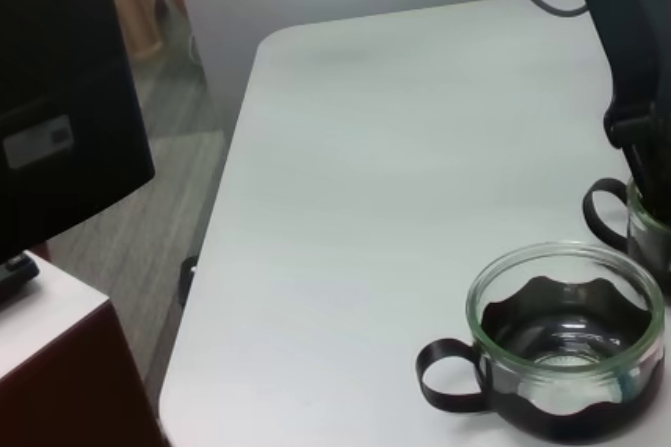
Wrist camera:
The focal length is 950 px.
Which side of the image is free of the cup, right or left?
Left
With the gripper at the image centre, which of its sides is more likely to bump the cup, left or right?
Right
